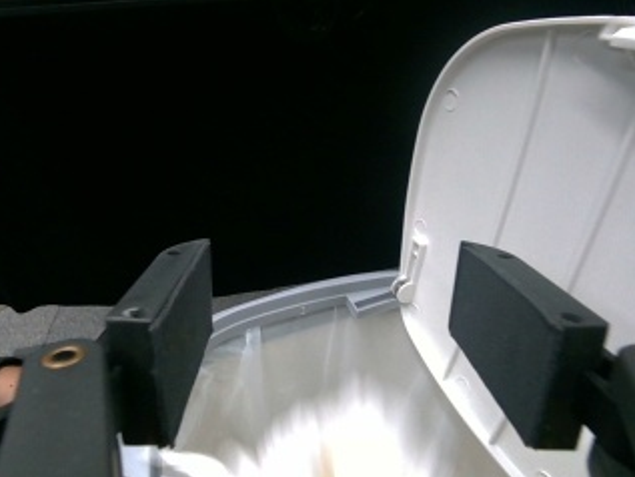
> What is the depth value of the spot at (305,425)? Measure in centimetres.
Approximately 23.8 cm
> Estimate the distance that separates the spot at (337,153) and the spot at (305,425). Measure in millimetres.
Approximately 957 mm
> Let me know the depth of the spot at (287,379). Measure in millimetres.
Approximately 228 mm
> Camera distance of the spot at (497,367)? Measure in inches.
Approximately 3.7 in
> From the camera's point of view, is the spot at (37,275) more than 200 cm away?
Nope
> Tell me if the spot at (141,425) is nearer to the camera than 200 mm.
Yep
